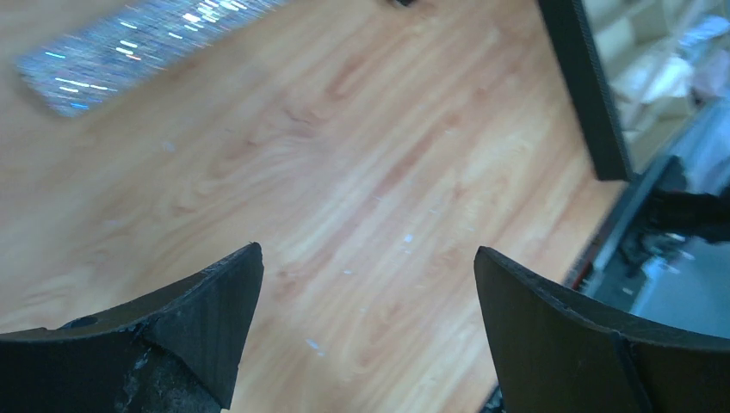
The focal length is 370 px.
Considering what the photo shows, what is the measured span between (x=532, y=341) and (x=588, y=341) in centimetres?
2.6

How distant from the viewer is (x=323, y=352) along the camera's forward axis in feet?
1.08

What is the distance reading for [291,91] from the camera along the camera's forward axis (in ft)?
1.00

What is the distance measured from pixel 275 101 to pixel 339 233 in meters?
0.12

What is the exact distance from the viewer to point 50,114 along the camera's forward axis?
0.23 metres

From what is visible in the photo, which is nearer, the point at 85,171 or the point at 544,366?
the point at 544,366

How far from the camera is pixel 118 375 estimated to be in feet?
0.21

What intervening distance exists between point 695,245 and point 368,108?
25.26 inches

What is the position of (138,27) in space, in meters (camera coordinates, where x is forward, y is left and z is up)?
(0.222, 0.141, 0.110)

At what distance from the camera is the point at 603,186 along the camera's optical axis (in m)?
0.50

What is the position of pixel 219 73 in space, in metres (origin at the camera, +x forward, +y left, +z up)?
(0.280, 0.115, 0.103)

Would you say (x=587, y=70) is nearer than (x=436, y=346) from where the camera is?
No

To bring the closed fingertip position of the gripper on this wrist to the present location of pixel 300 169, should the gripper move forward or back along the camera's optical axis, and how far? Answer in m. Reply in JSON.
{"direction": "forward", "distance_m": 0.163}

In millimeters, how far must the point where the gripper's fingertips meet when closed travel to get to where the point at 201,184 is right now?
184

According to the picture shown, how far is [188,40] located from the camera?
0.24 m

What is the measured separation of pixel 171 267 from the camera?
271 mm

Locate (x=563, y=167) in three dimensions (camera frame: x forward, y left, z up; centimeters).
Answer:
(46.5, -24.1, 5.4)

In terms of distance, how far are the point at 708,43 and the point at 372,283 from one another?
586 millimetres

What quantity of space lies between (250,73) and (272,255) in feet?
0.48

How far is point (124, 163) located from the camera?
10.03 inches

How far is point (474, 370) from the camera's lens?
16.22 inches

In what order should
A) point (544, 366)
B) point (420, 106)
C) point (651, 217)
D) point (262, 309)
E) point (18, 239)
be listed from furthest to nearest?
point (651, 217) > point (420, 106) > point (262, 309) > point (18, 239) > point (544, 366)

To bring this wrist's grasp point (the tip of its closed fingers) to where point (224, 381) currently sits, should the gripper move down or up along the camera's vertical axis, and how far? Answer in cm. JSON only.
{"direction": "down", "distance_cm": 3.4}

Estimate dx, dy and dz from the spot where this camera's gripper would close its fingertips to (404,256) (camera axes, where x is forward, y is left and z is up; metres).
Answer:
(0.213, -0.033, -0.028)

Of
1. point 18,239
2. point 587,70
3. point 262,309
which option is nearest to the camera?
point 18,239

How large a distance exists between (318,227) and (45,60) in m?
0.20

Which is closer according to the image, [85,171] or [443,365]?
[85,171]
